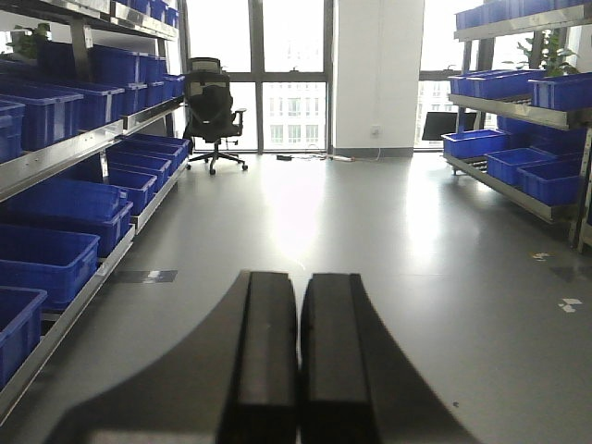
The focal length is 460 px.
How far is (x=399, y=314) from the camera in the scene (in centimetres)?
189.4

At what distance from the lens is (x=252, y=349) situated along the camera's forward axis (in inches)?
3.35

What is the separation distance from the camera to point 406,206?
3.270 meters

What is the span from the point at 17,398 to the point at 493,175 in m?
3.057

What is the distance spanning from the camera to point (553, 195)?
100.62 inches

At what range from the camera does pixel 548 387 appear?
1463mm

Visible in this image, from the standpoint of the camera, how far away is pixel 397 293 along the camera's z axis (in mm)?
2053

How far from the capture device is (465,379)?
1.503 meters

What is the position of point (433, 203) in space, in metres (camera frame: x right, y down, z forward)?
(1.074, 0.022, 3.333)

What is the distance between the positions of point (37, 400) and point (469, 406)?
1326 millimetres

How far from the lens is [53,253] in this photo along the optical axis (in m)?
1.767

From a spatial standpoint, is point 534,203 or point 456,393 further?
point 534,203

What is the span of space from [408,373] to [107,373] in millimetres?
1692

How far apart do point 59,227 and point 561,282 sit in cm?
222.7

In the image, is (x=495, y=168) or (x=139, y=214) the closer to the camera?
(x=139, y=214)

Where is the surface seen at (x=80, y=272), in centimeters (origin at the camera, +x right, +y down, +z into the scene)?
(-71.3, 25.0, 160.8)

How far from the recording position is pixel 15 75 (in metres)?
2.107

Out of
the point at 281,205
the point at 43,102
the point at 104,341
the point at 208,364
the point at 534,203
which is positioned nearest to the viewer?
the point at 208,364

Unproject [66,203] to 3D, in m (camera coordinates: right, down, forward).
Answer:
(-0.895, 0.009, 1.884)

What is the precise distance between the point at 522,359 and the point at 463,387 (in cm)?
29.0

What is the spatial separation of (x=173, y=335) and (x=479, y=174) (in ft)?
8.617

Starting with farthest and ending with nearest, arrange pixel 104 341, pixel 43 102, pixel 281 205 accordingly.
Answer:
pixel 281 205
pixel 104 341
pixel 43 102

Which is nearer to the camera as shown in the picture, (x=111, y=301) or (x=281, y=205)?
(x=111, y=301)
